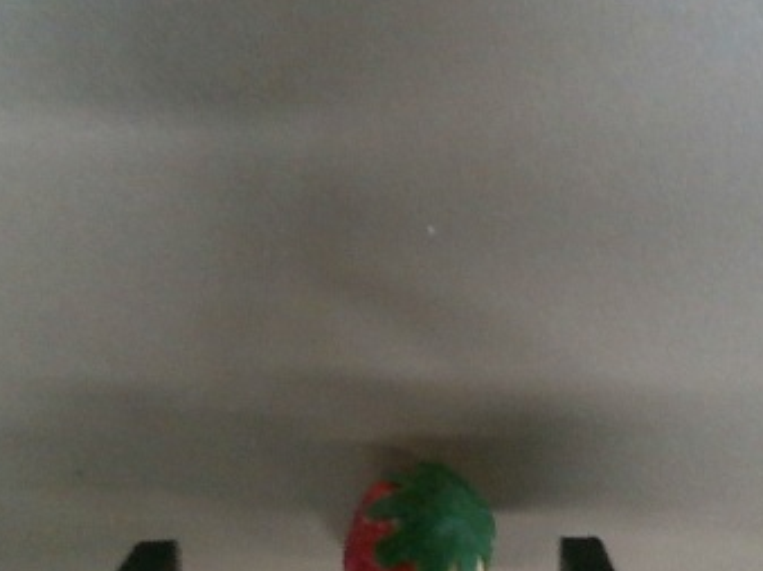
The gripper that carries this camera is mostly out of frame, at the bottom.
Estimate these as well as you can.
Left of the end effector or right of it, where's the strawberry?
right
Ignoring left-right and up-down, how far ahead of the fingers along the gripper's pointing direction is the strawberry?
0.6 inches
